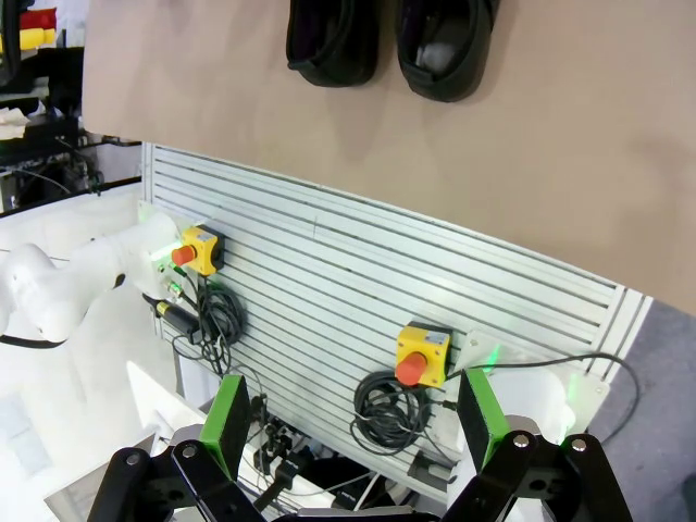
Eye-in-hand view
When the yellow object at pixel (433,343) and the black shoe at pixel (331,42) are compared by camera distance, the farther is the yellow object.
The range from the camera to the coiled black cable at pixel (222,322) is 84.8 centimetres.
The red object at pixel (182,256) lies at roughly 73.1 centimetres from the camera.
